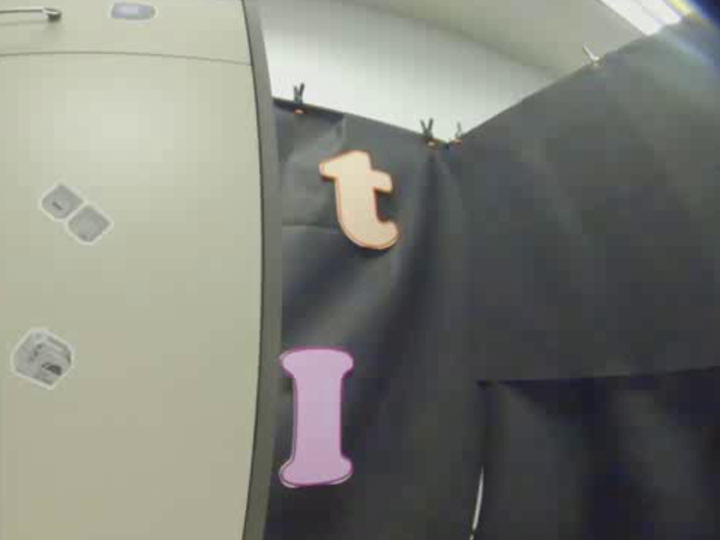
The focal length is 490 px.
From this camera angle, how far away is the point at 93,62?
383mm

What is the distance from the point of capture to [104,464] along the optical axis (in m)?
0.286

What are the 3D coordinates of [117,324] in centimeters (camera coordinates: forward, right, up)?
(32.0, -17.8, -4.4)

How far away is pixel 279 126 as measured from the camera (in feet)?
3.804

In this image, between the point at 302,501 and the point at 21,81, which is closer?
the point at 21,81

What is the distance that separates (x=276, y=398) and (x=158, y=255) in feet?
0.514

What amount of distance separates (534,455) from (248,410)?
86.8 cm

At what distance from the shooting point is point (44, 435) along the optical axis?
0.271 metres

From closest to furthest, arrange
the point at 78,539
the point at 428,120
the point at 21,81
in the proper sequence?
1. the point at 78,539
2. the point at 21,81
3. the point at 428,120

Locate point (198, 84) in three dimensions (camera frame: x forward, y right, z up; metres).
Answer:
(0.418, -0.129, 0.206)

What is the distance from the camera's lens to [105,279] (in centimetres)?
32.5

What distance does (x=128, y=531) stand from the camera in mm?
280

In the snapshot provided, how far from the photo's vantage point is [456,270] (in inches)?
47.77

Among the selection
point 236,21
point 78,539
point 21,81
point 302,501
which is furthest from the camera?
point 302,501

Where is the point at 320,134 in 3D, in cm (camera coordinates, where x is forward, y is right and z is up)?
(120.6, -7.0, 39.0)

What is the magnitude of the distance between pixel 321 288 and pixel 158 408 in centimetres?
71.1

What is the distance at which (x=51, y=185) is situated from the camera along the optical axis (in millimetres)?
327

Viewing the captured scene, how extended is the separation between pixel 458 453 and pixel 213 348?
35.25 inches

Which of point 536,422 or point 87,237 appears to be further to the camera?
point 536,422

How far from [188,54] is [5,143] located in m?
0.208

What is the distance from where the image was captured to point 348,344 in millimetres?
1007

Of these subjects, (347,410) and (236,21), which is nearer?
(236,21)

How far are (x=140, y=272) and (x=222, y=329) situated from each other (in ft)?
0.267
